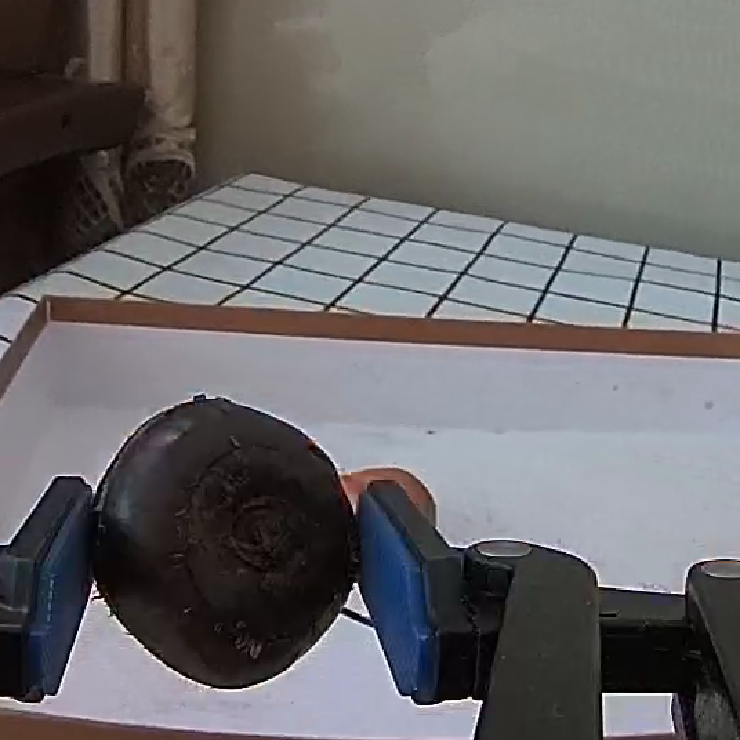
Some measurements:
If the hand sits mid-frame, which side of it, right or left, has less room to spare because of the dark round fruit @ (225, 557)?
Left.

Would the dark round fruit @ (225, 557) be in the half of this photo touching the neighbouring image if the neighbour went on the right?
No.

